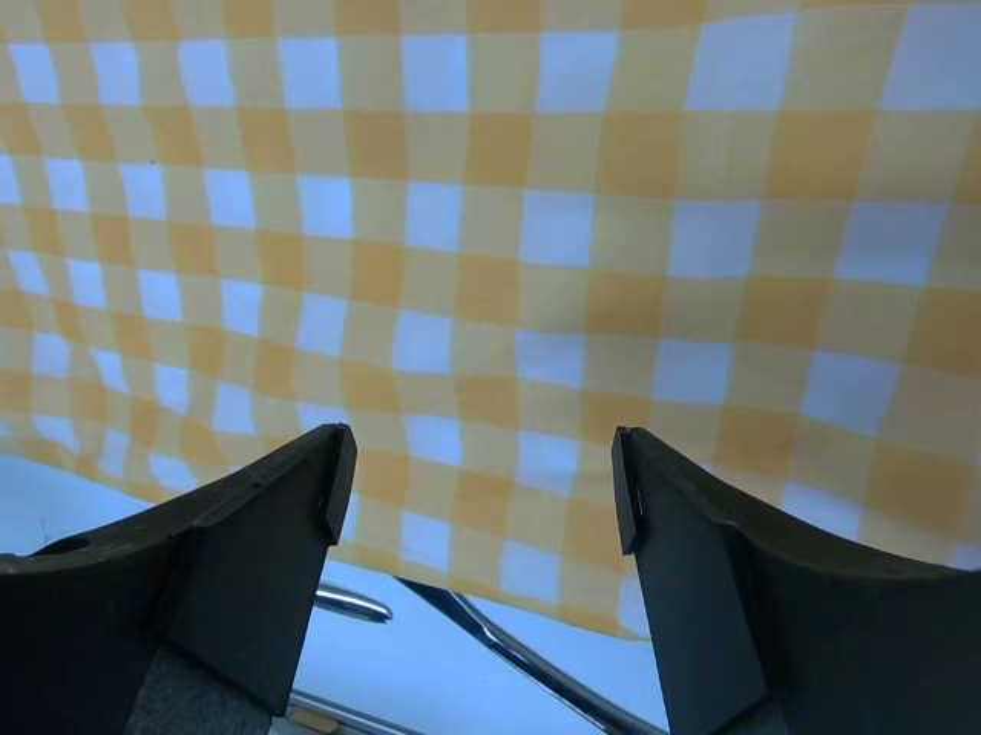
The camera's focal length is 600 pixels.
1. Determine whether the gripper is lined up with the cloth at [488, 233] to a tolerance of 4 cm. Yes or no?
yes
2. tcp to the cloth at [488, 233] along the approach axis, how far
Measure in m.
~0.103 m
